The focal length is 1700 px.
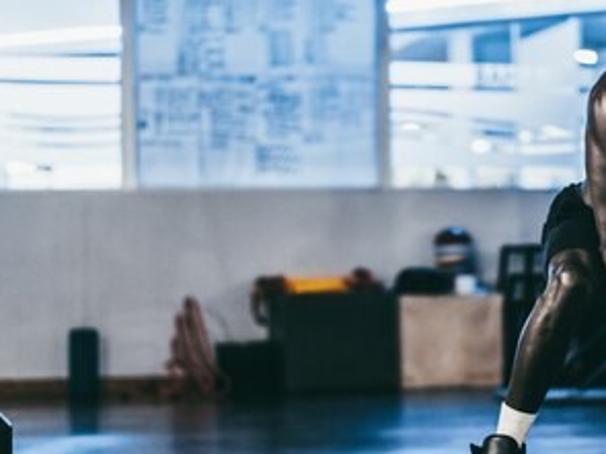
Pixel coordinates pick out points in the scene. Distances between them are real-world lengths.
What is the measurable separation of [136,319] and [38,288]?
1.74ft

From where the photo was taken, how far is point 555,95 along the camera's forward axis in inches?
369

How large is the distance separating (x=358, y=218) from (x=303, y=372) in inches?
37.5

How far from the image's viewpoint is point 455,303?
891cm

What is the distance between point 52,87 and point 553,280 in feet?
20.4

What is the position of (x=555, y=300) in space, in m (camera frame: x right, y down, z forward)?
(0.45, 0.13, 3.02)

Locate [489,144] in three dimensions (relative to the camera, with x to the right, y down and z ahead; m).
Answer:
(1.03, -0.45, 9.35)

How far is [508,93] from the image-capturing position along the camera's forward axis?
9.35 m

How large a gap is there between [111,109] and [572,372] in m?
2.79

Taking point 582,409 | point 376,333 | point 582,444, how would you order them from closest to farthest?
point 582,444
point 582,409
point 376,333

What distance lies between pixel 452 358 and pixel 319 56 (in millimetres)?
1778

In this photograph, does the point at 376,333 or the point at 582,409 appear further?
the point at 376,333

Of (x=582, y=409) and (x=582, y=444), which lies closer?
(x=582, y=444)

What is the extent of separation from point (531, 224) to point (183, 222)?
190 centimetres

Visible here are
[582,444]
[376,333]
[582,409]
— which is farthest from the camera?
[376,333]

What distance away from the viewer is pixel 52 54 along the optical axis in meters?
8.96

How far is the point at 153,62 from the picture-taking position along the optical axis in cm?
905

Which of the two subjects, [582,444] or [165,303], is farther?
[165,303]

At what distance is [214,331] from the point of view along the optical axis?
9.03 metres

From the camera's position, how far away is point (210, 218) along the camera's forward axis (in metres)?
9.04

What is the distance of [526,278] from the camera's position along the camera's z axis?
344 inches

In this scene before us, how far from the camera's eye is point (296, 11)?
9.16 metres

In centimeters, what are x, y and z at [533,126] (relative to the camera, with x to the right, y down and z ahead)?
(127, -56, 936)
